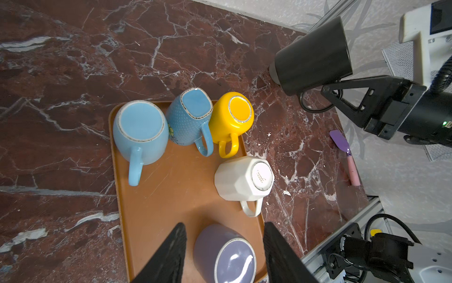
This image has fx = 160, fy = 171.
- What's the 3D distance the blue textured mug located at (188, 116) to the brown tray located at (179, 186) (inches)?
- ~5.5 inches
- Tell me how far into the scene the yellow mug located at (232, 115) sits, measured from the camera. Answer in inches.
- ~11.4 inches
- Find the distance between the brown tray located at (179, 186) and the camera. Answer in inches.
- ~12.3 inches
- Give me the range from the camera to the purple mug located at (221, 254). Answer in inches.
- ~9.2 inches
